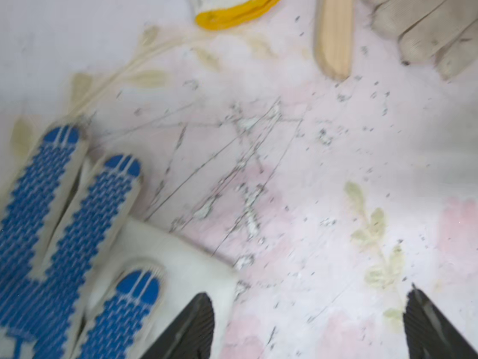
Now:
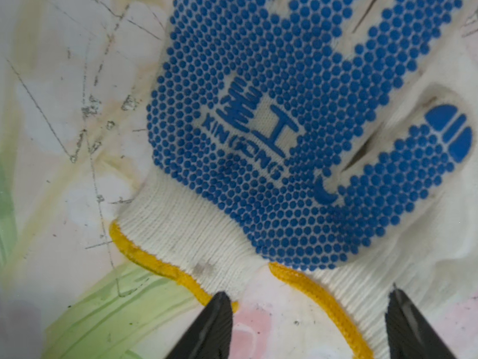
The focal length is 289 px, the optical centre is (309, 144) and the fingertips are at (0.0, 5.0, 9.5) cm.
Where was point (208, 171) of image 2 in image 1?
out of view
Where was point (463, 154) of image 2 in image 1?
[154, 297]
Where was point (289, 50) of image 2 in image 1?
out of view
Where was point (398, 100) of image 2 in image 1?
[88, 290]
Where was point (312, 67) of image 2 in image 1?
[20, 297]
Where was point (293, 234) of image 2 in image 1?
out of view
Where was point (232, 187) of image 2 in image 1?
out of view
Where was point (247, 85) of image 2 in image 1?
out of view
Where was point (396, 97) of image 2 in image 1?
[85, 289]
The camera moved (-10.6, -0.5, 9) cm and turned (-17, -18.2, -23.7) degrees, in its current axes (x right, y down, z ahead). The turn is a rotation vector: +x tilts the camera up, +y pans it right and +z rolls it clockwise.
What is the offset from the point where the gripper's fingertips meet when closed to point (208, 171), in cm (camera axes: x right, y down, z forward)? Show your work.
In image 1: out of view, so can't triangulate
Depth ~ 13.6 cm
Right of the camera = (x - centre x) * depth / focal length = (208 - 309) * 13.6 / 289 = -4.8 cm
Down from the camera = (y - centre y) * depth / focal length = (171 - 144) * 13.6 / 289 = 1.3 cm
Offset = (right, down, depth) - fingertips = (-4.8, 1.3, 13.6) - (0.0, 5.0, 9.5) = (-4.8, -3.7, 4.1) cm
Between the fingers? no
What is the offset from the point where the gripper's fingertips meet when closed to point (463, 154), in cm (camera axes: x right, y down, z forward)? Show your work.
In image 1: (154, 297)
Lens distortion: small
With the camera's turn undone = (154, 297) rotated by (17, 18.2, 23.7) degrees = (240, 147)
Disparity in x = 240 - 463 = -223 px
Pixels from centre = 240 - 309 = -69 px
Depth = (focal length * move right - pixels from centre * move ahead) / disparity = (289 * (-10.6) - (-69) * 9) / (-223) = (-3063.4 - (-621)) / (-223) = -2442.4 / (-223) = 11.0 cm
Right of the camera = (x - centre x) * depth / focal length = (463 - 309) * 11.0 / 289 = 5.9 cm
Down from the camera = (y - centre y) * depth / focal length = (154 - 144) * 11.0 / 289 = 0.4 cm
Offset = (right, down, depth) - fingertips = (5.9, 0.4, 11.0) - (0.0, 5.0, 9.5) = (5.9, -4.6, 1.5) cm
Between the fingers? no
